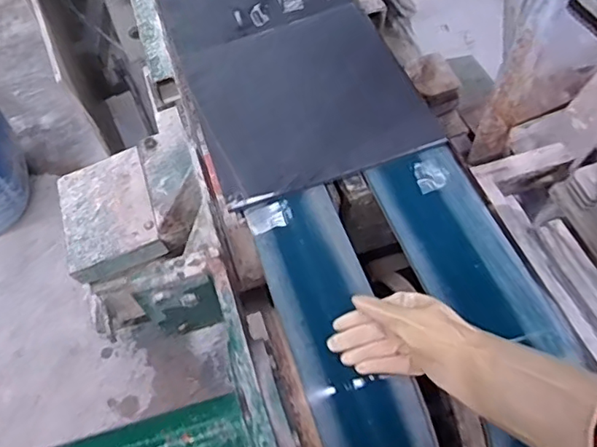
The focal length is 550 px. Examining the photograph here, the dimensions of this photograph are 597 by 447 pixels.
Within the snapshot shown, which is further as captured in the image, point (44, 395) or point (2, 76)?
point (2, 76)

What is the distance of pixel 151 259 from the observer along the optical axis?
46.90 inches

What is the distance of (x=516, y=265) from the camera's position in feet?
2.27

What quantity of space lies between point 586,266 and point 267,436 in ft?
1.38

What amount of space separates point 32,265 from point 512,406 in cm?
140.9

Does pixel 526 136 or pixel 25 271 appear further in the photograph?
pixel 25 271

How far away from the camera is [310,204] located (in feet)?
2.42

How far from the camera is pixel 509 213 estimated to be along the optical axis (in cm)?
76.8

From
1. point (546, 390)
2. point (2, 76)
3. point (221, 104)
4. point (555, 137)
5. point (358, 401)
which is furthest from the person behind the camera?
point (2, 76)

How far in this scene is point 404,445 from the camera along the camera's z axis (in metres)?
0.63

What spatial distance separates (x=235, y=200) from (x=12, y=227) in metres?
1.17

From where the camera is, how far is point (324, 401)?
0.63 m

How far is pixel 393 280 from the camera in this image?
0.75 m

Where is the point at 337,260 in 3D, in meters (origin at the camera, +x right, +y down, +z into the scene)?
(0.044, 0.044, 0.701)

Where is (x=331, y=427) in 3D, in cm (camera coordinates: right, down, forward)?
(3.0, 21.9, 62.3)

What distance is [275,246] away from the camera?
0.71 metres

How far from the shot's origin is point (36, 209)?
1.65 meters

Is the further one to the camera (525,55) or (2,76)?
(2,76)

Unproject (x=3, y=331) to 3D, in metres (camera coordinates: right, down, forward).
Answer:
(-0.827, 0.307, 1.436)

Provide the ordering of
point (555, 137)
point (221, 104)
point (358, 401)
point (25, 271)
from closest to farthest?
point (358, 401), point (221, 104), point (555, 137), point (25, 271)

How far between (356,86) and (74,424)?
107.5 centimetres

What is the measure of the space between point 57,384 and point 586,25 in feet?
5.66

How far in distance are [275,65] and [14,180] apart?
105.8 cm
